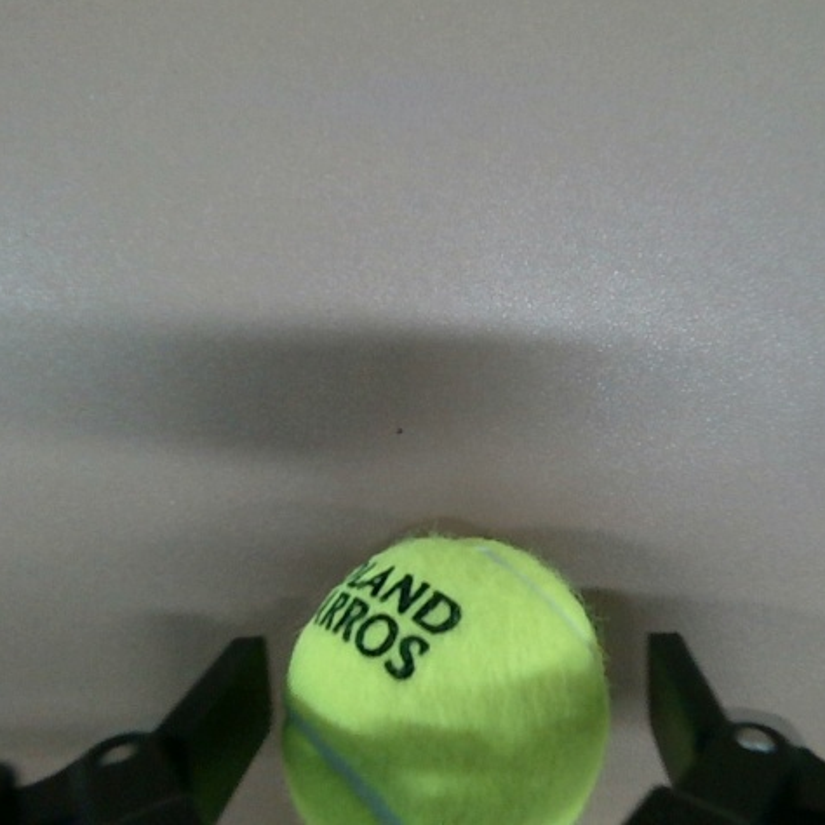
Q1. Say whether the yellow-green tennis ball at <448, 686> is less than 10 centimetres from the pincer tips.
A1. Yep.

